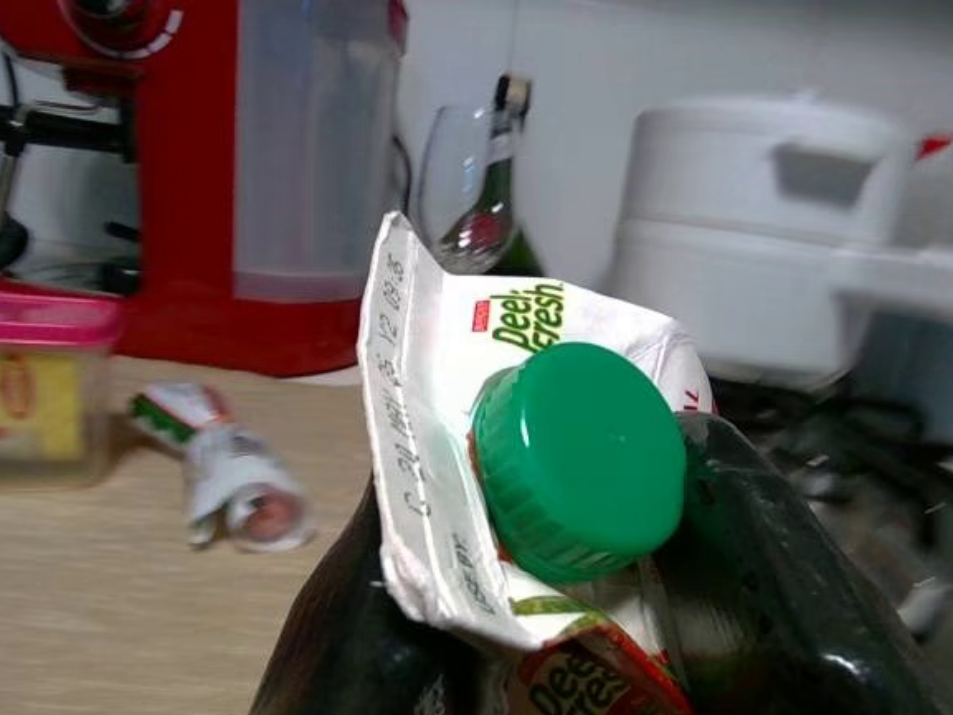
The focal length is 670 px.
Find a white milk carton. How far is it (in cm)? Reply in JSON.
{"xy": [545, 354], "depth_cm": 7.9}
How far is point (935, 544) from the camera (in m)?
0.256
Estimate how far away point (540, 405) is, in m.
0.074
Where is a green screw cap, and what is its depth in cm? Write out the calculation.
Location: (577, 459)
Edge pixels: (527, 358), (630, 563)
Size in pixels = sqrt((630 - 527)^2 + (563 - 358)^2) = 229 px
Real size ≈ 2.6 cm
Depth = focal length * real size / size in pixels = 670 * 2.6 / 229 = 7.6 cm
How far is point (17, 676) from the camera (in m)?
0.154
